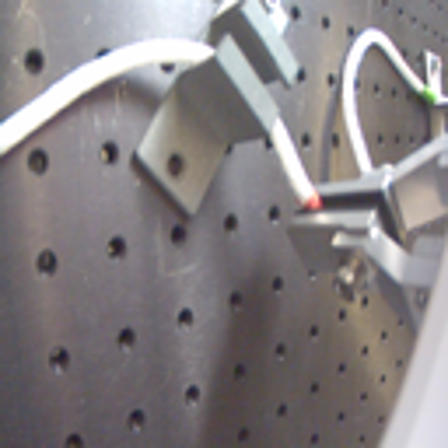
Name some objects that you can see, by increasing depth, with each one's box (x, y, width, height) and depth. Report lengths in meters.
- white cable: [0, 38, 214, 120], 0.099 m
- gray metal bracket: [136, 0, 162, 214], 0.124 m
- white cable: [343, 28, 84, 144], 0.200 m

